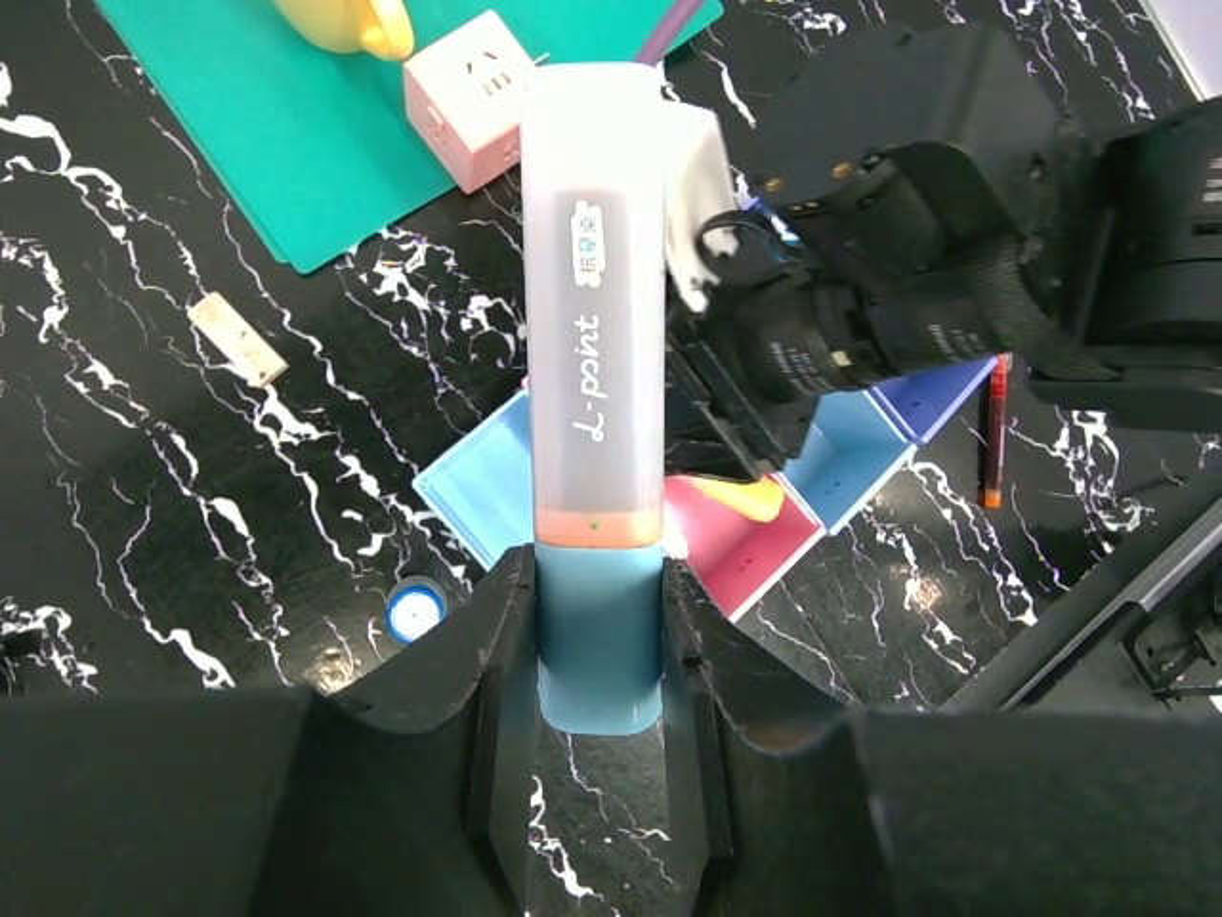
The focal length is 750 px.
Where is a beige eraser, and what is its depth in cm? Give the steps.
Pixel: (239, 341)
Opposite edges: (196, 302), (273, 382)
Size in the image = sqrt((273 - 196)^2 + (382 - 302)^2) = 111 px
Physical size ≈ 5.8 cm
Depth = focal length * physical size / size in the image = 750 * 5.8 / 111 = 39.2 cm
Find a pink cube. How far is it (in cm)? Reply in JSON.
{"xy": [480, 71], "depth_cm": 39.3}
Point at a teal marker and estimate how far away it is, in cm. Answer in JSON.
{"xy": [598, 344], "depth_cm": 12.1}
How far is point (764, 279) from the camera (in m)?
0.295
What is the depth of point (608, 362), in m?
0.121
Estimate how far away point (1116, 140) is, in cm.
22.0
